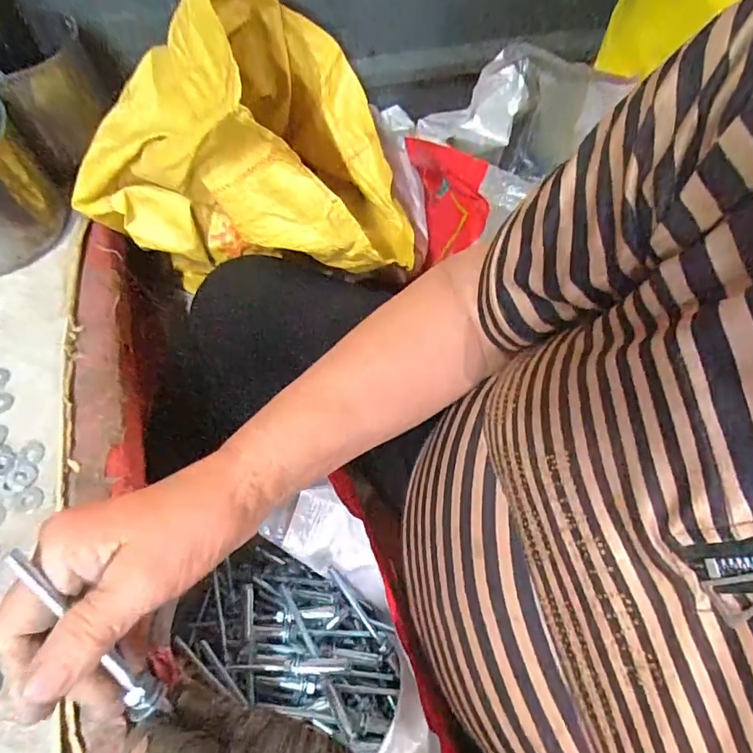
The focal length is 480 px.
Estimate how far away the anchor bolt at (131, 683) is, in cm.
22.0
